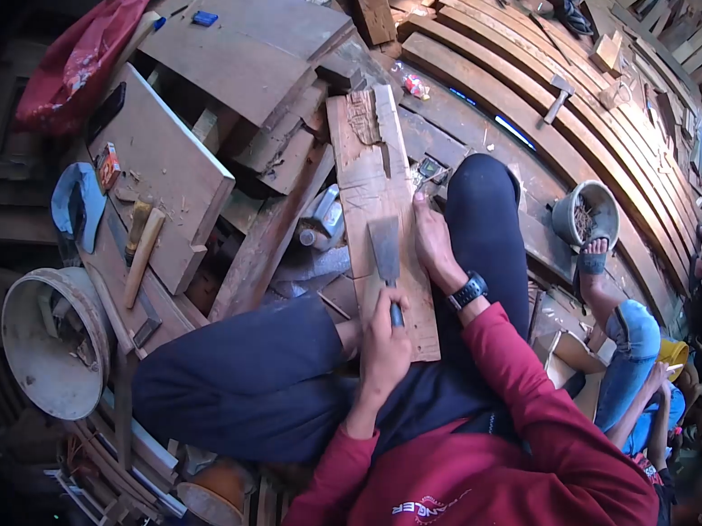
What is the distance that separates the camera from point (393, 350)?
32.4cm

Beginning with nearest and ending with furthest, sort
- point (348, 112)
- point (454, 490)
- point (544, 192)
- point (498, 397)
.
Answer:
point (454, 490), point (498, 397), point (348, 112), point (544, 192)

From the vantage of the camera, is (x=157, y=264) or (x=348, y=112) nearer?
(x=157, y=264)

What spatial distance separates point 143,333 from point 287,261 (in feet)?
2.182

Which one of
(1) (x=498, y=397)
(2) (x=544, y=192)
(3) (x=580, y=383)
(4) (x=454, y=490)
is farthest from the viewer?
(2) (x=544, y=192)

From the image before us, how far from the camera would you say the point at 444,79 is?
0.867 m

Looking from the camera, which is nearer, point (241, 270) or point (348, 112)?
point (348, 112)

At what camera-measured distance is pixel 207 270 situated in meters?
1.070

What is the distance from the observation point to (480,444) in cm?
29.6

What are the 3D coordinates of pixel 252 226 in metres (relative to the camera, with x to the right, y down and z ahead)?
(-0.216, -0.080, 0.580)

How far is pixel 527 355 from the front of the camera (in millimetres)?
320

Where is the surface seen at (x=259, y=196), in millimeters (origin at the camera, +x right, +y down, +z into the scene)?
(-197, -144, 566)

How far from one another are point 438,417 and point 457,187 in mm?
371

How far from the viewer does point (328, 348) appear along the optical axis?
440mm

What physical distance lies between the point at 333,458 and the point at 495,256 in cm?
38.2

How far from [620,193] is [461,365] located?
115.8 centimetres

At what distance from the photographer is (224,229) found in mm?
1061

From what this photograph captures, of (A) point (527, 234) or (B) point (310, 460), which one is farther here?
(A) point (527, 234)

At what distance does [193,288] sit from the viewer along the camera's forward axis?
42.57 inches

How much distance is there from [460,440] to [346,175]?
441 millimetres

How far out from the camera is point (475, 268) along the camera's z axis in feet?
1.259

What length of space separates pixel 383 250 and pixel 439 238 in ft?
0.270

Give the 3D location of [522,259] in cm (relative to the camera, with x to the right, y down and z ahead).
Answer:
(28.5, -0.7, 40.3)
